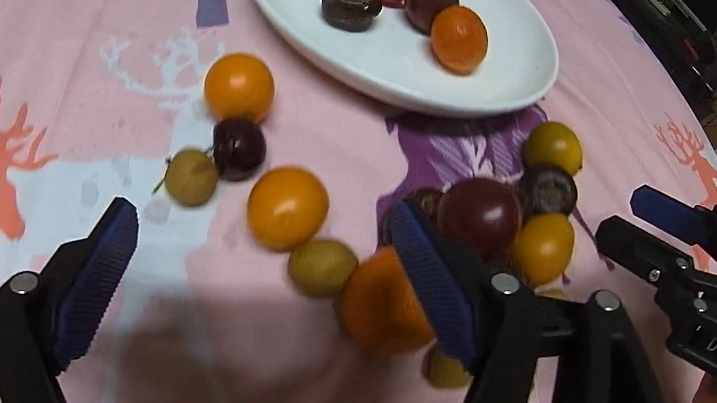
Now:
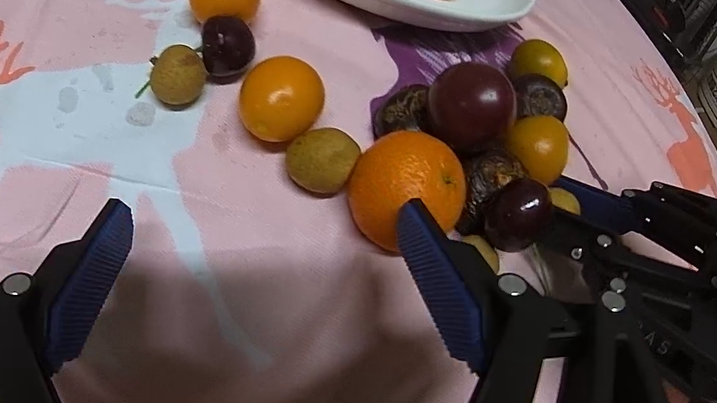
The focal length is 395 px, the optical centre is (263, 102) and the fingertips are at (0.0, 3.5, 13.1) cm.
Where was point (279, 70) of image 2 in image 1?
[285, 183]
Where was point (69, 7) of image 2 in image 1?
[90, 91]
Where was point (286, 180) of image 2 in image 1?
[288, 281]
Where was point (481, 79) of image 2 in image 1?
[488, 196]
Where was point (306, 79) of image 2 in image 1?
[311, 192]
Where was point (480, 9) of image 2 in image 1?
[500, 89]
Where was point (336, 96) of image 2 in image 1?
[342, 196]
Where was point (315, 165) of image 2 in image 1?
[314, 276]
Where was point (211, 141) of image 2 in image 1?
[221, 240]
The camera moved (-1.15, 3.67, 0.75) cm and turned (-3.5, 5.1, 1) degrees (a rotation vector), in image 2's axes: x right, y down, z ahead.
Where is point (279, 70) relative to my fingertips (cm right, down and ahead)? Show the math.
In image 1: (285, 183)
Lens distortion: small
Without the rotation = (285, 183) rotated by (3.5, -5.1, -1) degrees = (251, 158)
Disparity in y = 158 − 70 = 88 px
Pixels from centre = 158 − 102 = 56 px
Depth = (focal length × move down − pixels from centre × move ahead) / disparity = (395 × 3.67 − 56 × 0.75) / 88 = (1449.65 − 42) / 88 = 1407.65 / 88 = 16.0 cm
Right of the camera = (x − centre x) × depth / focal length = (279 − 263) × 16.0 / 395 = 0.6 cm
Down from the camera = (y − centre y) × depth / focal length = (70 − 102) × 16.0 / 395 = -1.3 cm
Offset = (right, down, depth) − fingertips = (0.6, -1.3, 16.0) − (0.0, 3.5, 13.1) = (0.6, -4.8, 2.9) cm
Would closing now pinch that exact spot? no
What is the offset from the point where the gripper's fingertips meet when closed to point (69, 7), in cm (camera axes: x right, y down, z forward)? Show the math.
In image 1: (90, 91)
Lens distortion: too large to triangulate
Depth ≈ 20.1 cm
Right of the camera ≈ -11.1 cm
Down from the camera ≈ -5.4 cm
Offset = (right, down, depth) − fingertips = (-11.1, -5.4, 20.1) − (0.0, 3.5, 13.1) = (-11.1, -8.9, 7.0) cm
Would closing now pinch that exact spot? no
